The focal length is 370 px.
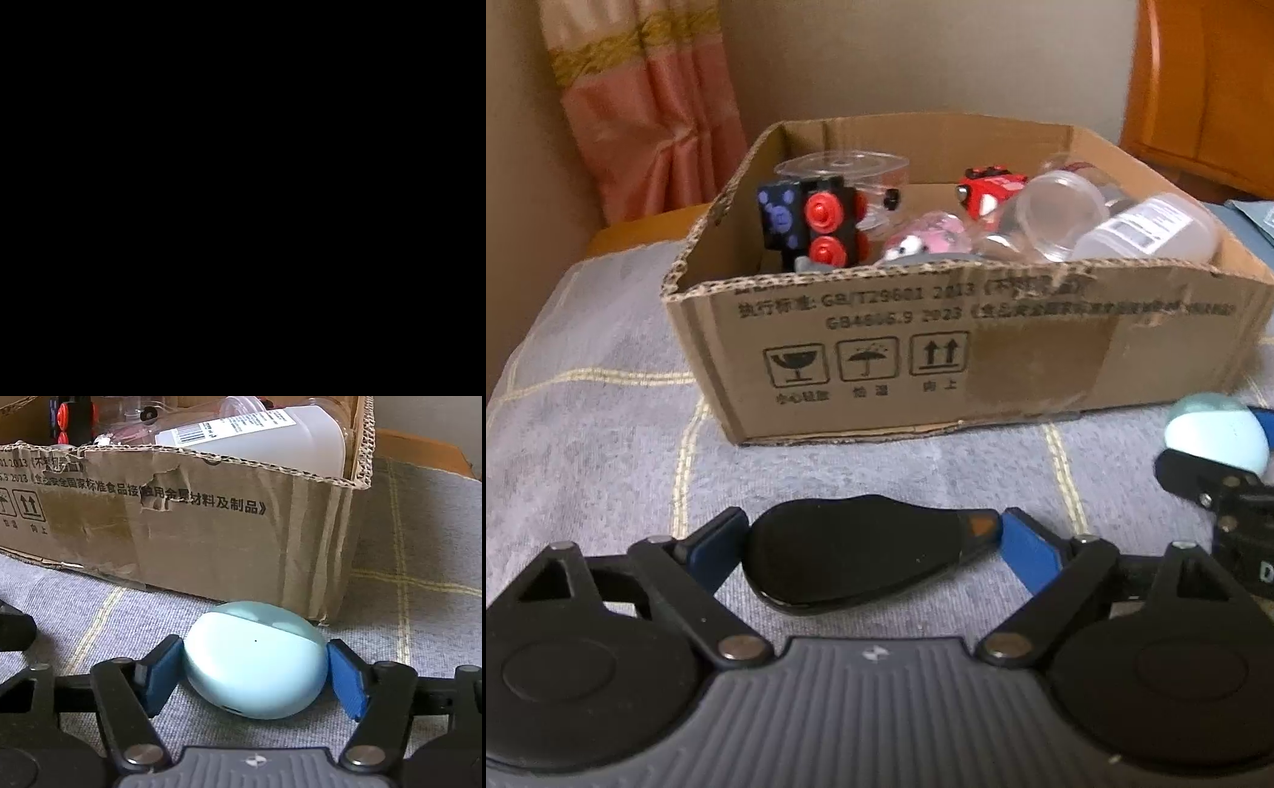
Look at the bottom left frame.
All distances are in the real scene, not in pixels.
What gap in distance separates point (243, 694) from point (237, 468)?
79 millimetres

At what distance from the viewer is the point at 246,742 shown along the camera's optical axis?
13.8 cm

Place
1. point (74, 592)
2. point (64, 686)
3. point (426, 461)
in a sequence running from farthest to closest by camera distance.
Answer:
point (426, 461) → point (74, 592) → point (64, 686)

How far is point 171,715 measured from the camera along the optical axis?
0.146 meters

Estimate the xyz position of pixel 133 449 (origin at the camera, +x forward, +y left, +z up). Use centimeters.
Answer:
(13.4, 4.2, 5.4)

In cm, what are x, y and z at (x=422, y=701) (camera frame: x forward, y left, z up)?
(8.8, -4.7, -3.0)

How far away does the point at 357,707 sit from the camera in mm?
98

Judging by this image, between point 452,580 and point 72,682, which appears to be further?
point 452,580

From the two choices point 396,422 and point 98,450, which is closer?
point 98,450

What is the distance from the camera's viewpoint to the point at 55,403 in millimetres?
229

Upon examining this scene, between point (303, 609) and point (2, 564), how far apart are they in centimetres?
18.3

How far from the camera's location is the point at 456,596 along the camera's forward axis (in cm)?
19.0

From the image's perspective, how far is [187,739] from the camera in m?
0.138

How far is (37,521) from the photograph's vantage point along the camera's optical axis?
17.8cm

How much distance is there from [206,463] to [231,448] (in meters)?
0.027

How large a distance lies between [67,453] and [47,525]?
0.051 meters

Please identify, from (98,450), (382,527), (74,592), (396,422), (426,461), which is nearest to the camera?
(98,450)

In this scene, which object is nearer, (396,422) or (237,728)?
(237,728)

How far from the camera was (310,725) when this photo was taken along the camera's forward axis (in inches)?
5.66

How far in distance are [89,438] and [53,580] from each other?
111 millimetres

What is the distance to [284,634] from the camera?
13.4cm

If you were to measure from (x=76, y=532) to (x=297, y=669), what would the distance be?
126 mm

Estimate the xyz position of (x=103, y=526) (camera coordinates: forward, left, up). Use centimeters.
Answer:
(16.6, 6.4, 3.0)
